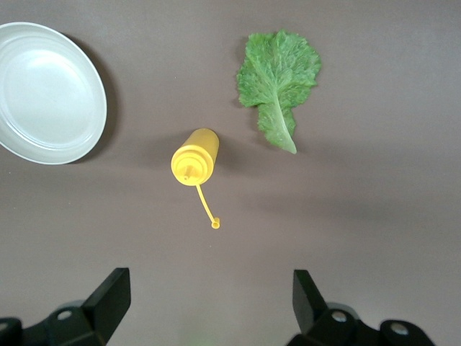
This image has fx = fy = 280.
Operator: The gripper should point straight at the green lettuce leaf at (279, 76). How far must it move in each in-plane direction?
Robot: 8.0 centimeters to the right, then 17.1 centimeters up
Operator: Where do I need to move, side to side and up and down, to be pointing at the beige plate at (47, 91)?
Robot: 26.7 centimeters to the left, then 15.5 centimeters up
Operator: Where does the yellow squeeze bottle at (195, 156) sit laterally compared with the fingertips?
Robot: 2.8 centimeters to the left
Operator: I need the approach-axis distance from the fingertips to the beige plate at (47, 91).
Robot: ~27.6 centimeters
Operator: State the up/down offset of the yellow squeeze bottle at (195, 156) from the gripper's pointing line in the gripper's frame.
Robot: 6.3 centimeters up
